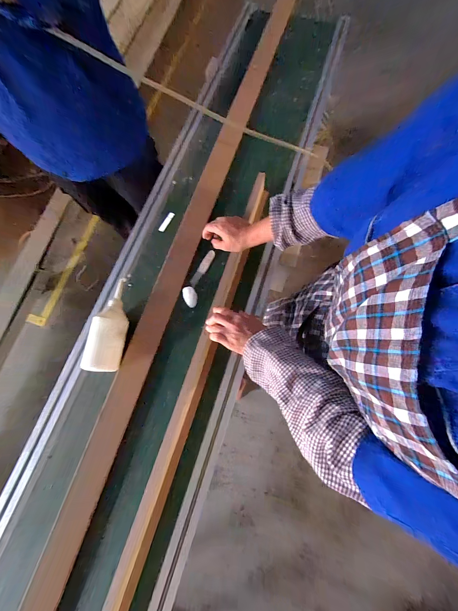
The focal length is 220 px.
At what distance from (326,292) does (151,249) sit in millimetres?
506

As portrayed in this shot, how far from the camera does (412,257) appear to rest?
0.182 metres

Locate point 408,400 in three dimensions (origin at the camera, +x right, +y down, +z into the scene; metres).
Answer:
(0.134, 0.071, 0.165)

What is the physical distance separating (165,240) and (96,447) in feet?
1.841

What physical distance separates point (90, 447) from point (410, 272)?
2.026 ft

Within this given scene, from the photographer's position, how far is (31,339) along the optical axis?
1.412 metres

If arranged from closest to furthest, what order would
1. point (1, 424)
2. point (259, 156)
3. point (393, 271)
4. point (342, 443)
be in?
1. point (393, 271)
2. point (342, 443)
3. point (259, 156)
4. point (1, 424)

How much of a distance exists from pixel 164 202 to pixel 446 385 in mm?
720

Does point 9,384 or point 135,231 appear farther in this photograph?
point 9,384

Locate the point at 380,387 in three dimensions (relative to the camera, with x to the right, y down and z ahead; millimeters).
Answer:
(126, 68, 184)

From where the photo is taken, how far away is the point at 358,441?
10.28 inches

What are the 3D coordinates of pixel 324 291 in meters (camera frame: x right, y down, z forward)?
(0.184, -0.028, 0.428)

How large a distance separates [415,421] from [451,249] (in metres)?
0.127

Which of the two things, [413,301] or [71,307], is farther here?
[71,307]

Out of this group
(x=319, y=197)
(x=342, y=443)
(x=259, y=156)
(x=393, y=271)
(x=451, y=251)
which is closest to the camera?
(x=451, y=251)

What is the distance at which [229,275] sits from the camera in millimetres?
561

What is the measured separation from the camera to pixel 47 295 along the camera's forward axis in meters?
1.472

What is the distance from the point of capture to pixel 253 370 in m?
0.399

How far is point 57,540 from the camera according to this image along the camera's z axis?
500 millimetres

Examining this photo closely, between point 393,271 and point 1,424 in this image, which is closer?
point 393,271

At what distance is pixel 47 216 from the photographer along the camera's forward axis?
1401mm

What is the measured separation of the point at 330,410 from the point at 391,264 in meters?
0.201

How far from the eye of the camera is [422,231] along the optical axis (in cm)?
17.4
